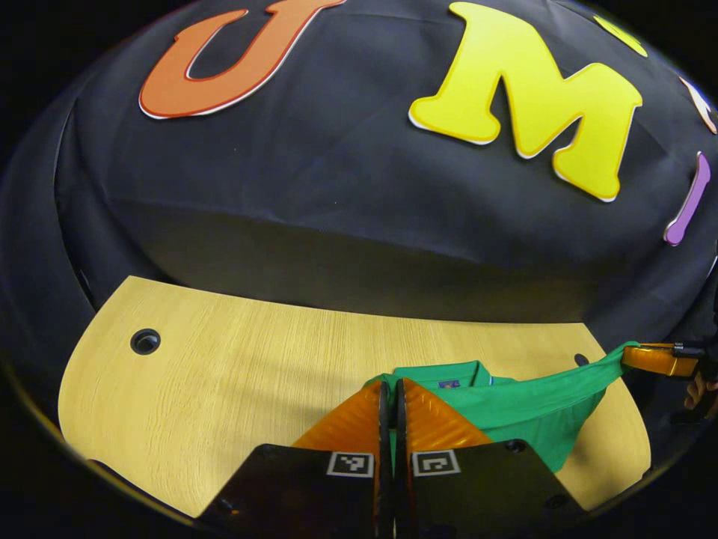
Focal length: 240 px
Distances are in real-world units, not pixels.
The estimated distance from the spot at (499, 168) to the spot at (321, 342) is 378 mm.
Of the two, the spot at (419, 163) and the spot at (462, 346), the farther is the spot at (462, 346).
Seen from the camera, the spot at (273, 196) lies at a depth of 260 mm.
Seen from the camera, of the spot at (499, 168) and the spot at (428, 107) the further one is the spot at (499, 168).
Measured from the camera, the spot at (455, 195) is 249 mm away.
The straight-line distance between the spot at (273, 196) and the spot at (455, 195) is 213 mm.
